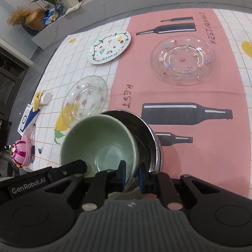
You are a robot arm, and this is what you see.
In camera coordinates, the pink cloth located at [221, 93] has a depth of 23.0 cm.
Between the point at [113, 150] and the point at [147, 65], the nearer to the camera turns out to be the point at [113, 150].
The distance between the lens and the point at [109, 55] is 38.2 cm.
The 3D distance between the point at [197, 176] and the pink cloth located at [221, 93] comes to 16.3 cm.
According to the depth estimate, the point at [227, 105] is 21.9 cm from the camera.
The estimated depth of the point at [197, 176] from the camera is 20.9 cm.
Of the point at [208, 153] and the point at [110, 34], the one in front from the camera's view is the point at [208, 153].
